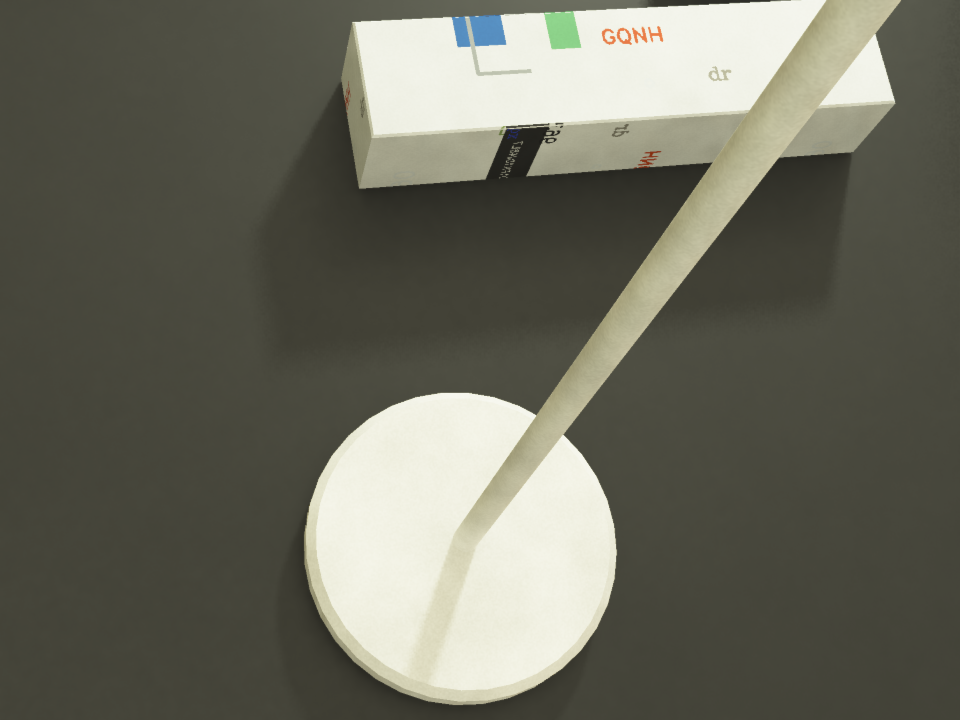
* **point column 734, row 6 → point column 482, row 85 length (millimetres):** 102
* **the box at column 582, row 90 distance from lens (millimetres):** 530
* **farther from lens, point column 537, row 453 or point column 447, row 472:** point column 447, row 472
